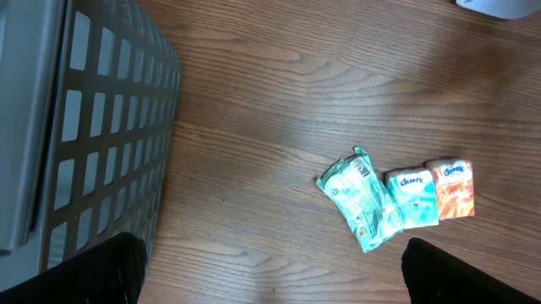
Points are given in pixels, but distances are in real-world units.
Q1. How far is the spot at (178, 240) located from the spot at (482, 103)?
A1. 46.0 centimeters

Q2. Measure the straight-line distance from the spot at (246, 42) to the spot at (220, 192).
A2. 20.5 centimeters

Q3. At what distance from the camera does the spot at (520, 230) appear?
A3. 38.8 centimeters

